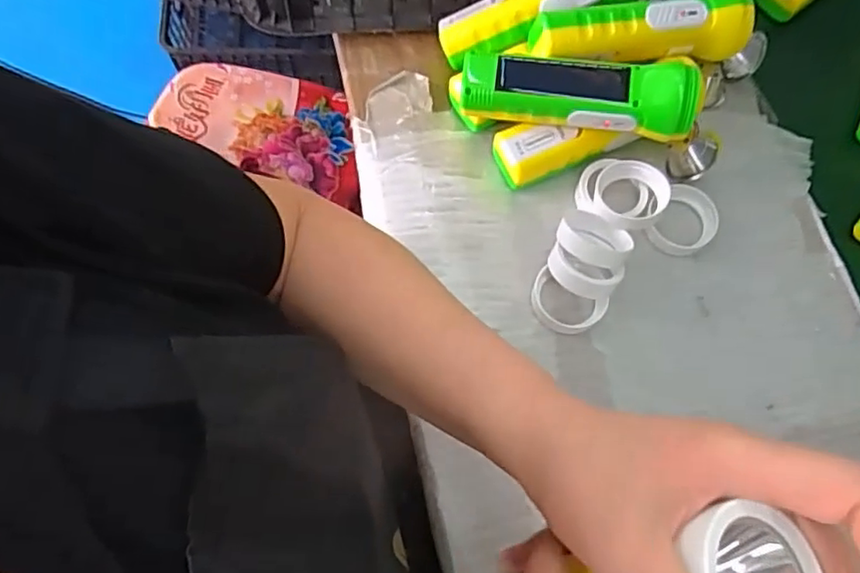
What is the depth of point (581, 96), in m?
0.40
